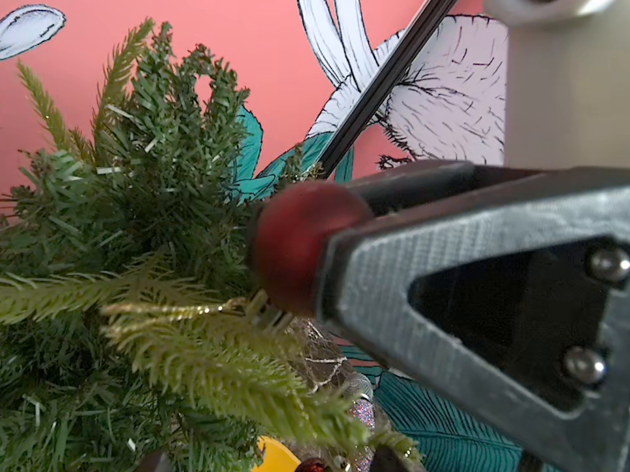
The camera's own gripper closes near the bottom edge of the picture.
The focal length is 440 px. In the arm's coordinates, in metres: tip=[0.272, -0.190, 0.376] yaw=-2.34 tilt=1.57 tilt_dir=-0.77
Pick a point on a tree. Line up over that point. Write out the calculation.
Tree: at (71, 248)
Going straight down, the gripper lands at: (267, 468)
Offset right in the image: about -0.068 m
Offset up in the image: about 0.104 m
Image right, in the arm's axes = (cos(yaw), sin(yaw)) = (cos(-2.34), sin(-2.34)) = (-0.696, -0.718)
Image up, in the arm's axes = (-sin(yaw), cos(yaw)) = (0.718, -0.696)
Move = offset right * image right + offset up * image up = -0.068 * (-0.696, -0.718) + 0.104 * (0.718, -0.696) = (0.122, -0.024) m
New position = tip + move = (0.272, -0.190) + (0.122, -0.024) = (0.394, -0.214) m
Distance to move = sqrt(0.122^2 + (-0.024)^2) = 0.124 m
Lined up before the move (within 0.02 m)? 0.124 >= 0.02, so no
